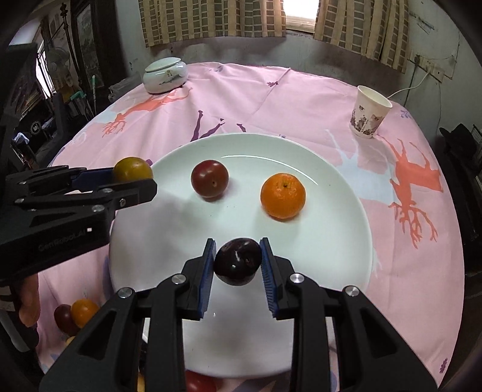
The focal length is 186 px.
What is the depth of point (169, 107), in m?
0.356
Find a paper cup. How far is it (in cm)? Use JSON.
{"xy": [370, 111], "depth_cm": 22.8}
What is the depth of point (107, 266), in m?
0.162
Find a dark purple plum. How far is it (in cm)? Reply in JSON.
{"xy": [238, 261], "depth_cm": 10.4}
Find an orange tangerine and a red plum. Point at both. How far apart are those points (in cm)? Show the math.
Orange tangerine: pixel (282, 195), depth ~ 16.8 cm
Red plum: pixel (210, 178), depth ~ 18.3 cm
Difference in the image plane ~ 7.2 cm
Depth difference = 18.3 - 16.8 = 1.5 cm
Total distance = sqrt(difference in the image plane**2 + depth difference**2) = sqrt(7.2**2 + 1.5**2) = 7.4 cm
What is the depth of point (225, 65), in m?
0.511
